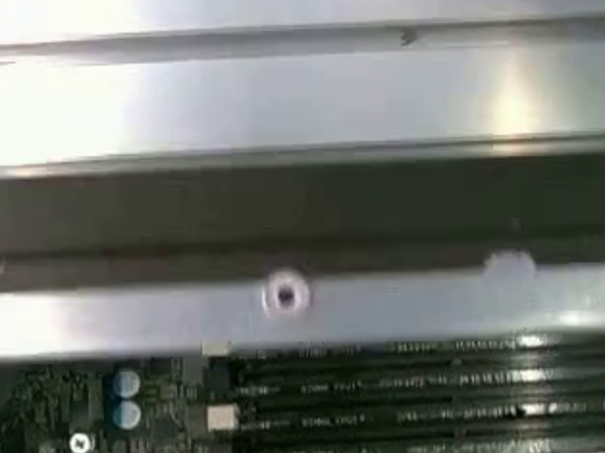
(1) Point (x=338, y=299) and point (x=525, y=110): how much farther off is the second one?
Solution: approx. 19.3 cm
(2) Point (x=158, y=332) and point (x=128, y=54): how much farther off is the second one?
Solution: approx. 17.9 cm
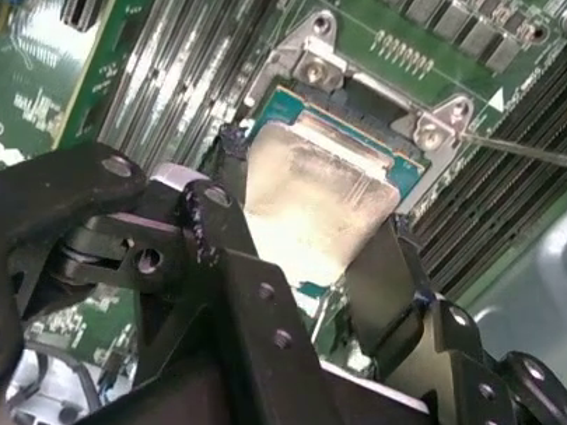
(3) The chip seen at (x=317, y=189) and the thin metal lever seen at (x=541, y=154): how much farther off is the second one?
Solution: approx. 5.5 cm
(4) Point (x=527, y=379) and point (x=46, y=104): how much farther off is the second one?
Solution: approx. 8.4 cm
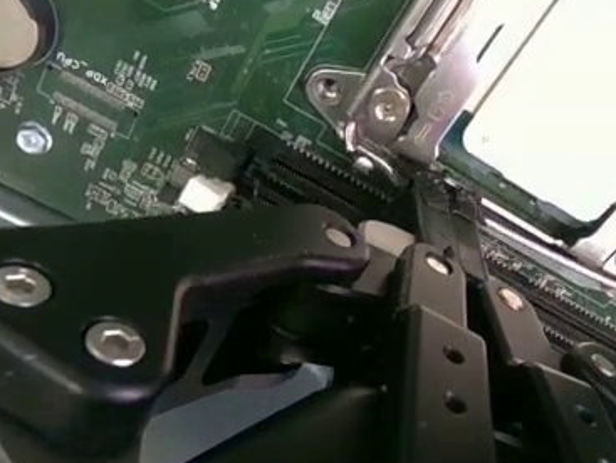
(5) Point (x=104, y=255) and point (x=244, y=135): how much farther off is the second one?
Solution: approx. 7.0 cm
